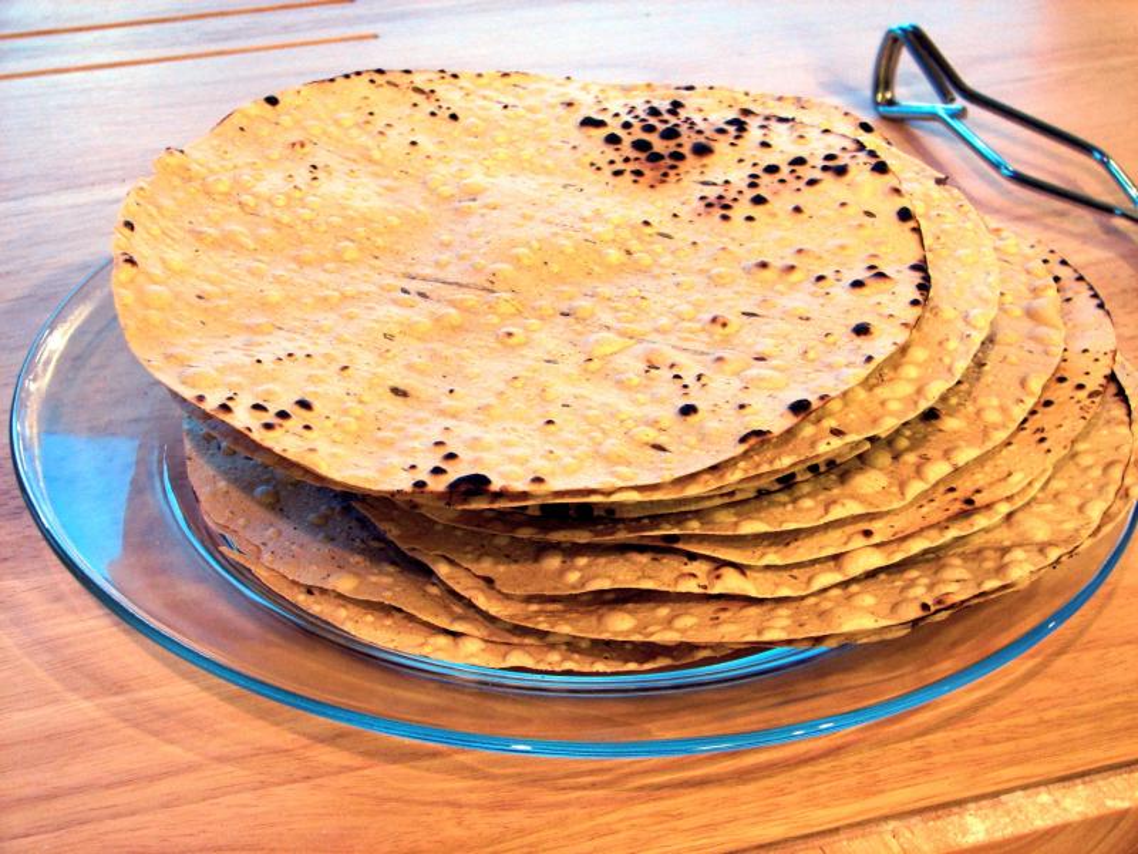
**Could you tell me how far apart pixel [623, 308] and the crisp flatbread located at [511, 278] really are? Reply in plain English.**
The distance is about 3 cm.

**Compute the depth of the crisp flatbread located at [511, 278] in camera coordinates. Reply in plain English.**
It's about 44 cm away.

**How distant is pixel [771, 728] from pixel [626, 575]? Reply in plain English.**
Estimated: 4 cm.

